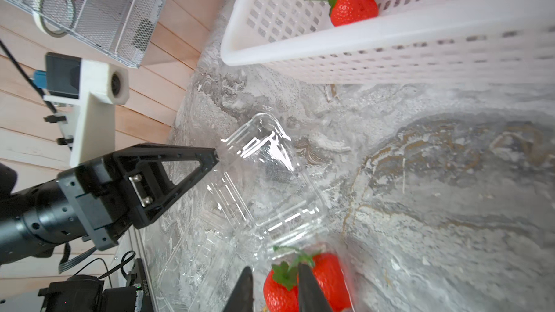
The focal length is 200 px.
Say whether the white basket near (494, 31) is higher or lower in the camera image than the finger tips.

The white basket near (494, 31) is higher in the camera image.

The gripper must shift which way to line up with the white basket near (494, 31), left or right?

Looks like right.

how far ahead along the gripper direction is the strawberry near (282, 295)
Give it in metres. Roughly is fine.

That'd be 0.04m.

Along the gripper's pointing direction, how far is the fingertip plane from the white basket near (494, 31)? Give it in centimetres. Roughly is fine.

3cm along the approach axis.

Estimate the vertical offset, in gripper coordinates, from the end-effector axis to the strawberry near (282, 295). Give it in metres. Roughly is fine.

It's 0.07m down in the gripper's frame.

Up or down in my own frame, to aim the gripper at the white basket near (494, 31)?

Move the gripper up.

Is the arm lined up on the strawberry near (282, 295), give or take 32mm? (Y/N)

N

